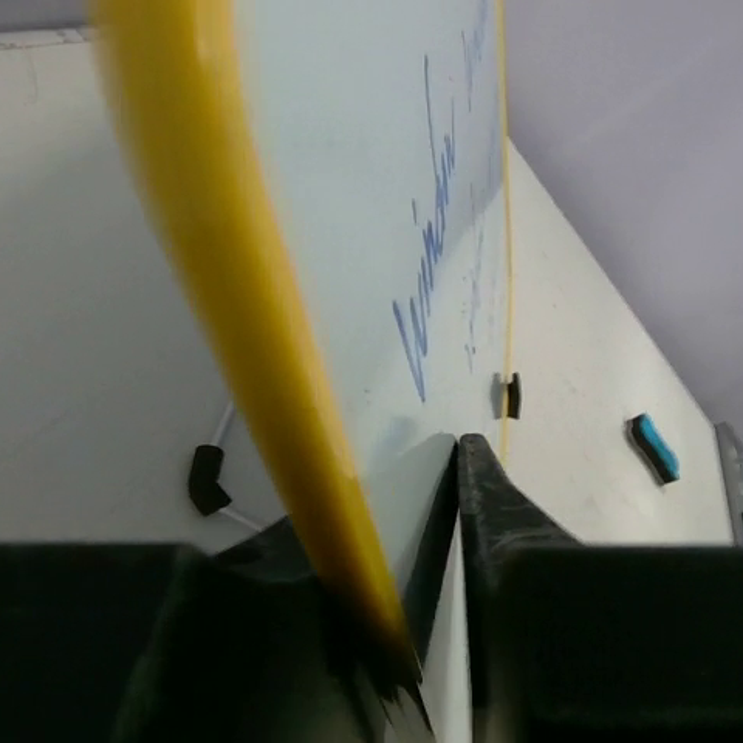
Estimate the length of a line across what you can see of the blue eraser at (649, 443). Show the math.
True size ≈ 7.5 cm
Endpoints: (633, 419), (673, 480)
Apparent size = √((673 - 633)² + (480 - 419)²) = 73 px
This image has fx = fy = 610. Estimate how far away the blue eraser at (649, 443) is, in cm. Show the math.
Distance from the camera = focal length × true size / apparent size = 610 × 7.5 / 73 = 62.7 cm
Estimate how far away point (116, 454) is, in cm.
20.3
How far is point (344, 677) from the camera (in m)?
0.068
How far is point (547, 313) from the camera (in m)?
0.581
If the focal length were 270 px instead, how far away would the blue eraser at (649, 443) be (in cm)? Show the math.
Distance from the camera = focal length × true size / apparent size = 270 × 7.5 / 73 = 27.7 cm
